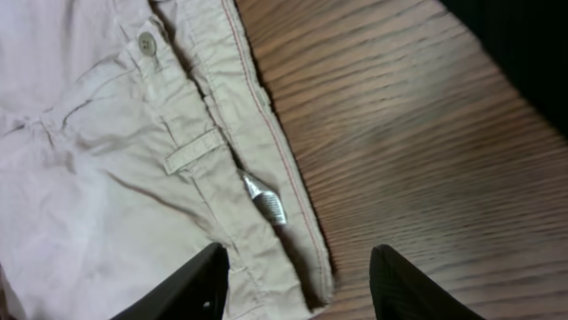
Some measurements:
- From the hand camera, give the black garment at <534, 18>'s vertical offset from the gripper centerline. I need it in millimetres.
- Nudge it 67 mm up.
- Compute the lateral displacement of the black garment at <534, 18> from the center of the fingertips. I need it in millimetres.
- Probably 104 mm to the right.
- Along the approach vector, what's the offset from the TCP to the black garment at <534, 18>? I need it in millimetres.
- About 75 mm, forward only.
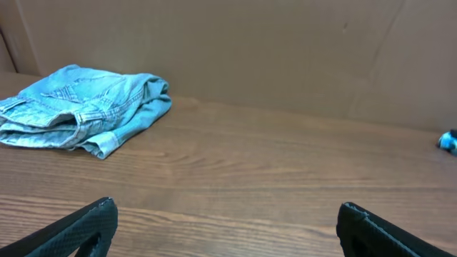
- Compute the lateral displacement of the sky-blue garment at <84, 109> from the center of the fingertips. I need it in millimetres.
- Probably 215 mm to the left.
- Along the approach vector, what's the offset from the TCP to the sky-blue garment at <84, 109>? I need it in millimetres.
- About 248 mm, forward only.
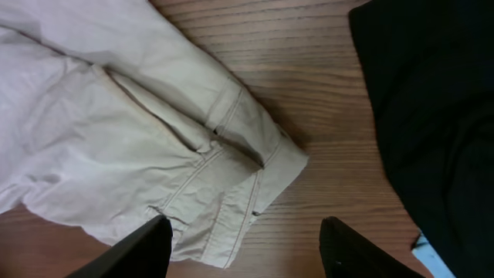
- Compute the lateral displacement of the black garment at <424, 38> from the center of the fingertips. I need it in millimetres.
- Probably 163 mm to the right.
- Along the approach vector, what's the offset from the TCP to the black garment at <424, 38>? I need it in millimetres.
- About 172 mm, forward only.
